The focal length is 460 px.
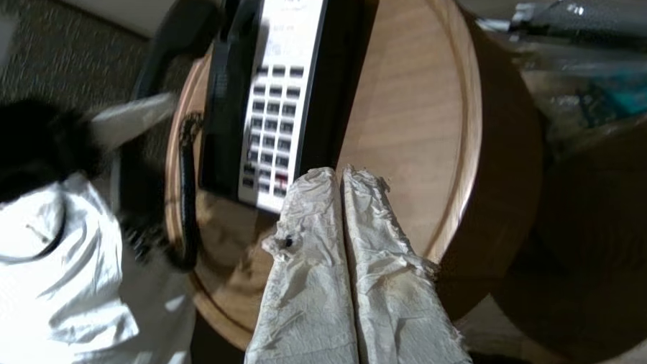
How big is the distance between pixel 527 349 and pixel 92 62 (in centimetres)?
92.4

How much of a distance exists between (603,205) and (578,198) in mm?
39

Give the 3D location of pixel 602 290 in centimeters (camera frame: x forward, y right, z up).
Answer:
(77.0, 45.8, -18.1)

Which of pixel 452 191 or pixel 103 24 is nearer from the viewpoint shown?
pixel 452 191

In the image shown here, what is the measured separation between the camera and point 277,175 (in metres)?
0.409

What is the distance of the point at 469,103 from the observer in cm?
33.1

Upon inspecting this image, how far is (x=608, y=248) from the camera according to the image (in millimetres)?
773

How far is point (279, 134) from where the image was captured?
1.333 ft

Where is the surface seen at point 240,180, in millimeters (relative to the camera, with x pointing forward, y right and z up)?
(441, -81, 1)

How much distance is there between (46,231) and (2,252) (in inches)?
4.06

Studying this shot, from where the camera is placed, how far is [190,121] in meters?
0.544

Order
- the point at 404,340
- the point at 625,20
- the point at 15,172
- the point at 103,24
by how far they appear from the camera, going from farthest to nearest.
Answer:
the point at 103,24 → the point at 625,20 → the point at 15,172 → the point at 404,340

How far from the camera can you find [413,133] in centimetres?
36.1

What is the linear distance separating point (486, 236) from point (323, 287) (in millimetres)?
311

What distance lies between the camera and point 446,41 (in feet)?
1.149

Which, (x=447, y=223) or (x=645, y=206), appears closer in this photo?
(x=447, y=223)

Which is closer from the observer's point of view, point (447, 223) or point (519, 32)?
point (447, 223)

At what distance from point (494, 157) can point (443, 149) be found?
0.036 metres

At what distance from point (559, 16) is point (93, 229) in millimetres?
813

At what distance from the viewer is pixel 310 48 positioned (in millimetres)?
382

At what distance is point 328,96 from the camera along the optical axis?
39.3 cm

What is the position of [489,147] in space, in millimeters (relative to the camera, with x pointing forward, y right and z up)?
(334, 117, 24)

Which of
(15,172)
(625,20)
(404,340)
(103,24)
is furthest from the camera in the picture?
(103,24)
